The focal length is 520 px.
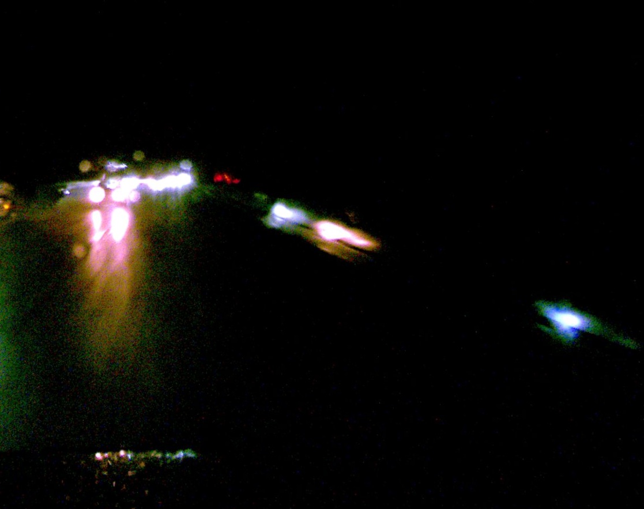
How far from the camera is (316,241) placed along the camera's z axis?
11402 mm

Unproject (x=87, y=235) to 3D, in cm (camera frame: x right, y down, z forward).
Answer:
(-664, -42, 1426)

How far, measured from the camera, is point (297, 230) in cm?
1306

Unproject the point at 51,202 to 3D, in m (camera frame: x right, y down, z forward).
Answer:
(-14.06, -2.53, 25.41)

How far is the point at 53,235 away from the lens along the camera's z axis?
14300 mm

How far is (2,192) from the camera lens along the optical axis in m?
17.7

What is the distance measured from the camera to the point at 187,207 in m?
25.5

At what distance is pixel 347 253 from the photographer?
31.8 feet

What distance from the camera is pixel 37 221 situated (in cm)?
1845

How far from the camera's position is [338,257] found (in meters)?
10.0

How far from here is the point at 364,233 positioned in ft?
29.7
